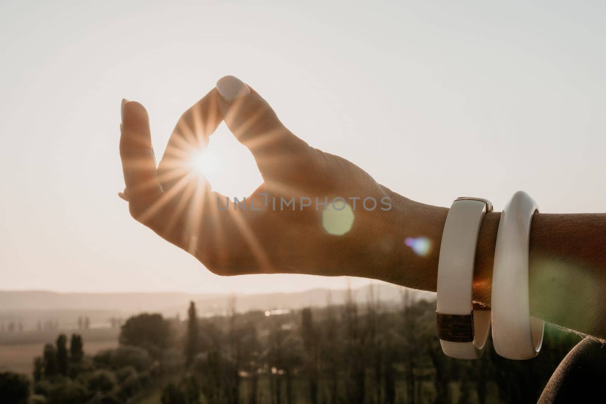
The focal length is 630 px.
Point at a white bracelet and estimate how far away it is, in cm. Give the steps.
Pixel: (514, 283)
Edges: (514, 358), (515, 193)
Size in pixels = √((515 - 514)² + (358 - 193)²) = 165 px
Physical size ≈ 8.3 cm
Depth = focal length · physical size / size in pixels = 630 · 8.3 / 165 = 31.7 cm
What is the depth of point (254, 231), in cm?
39.4
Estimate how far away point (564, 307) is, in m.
0.318
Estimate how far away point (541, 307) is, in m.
0.323
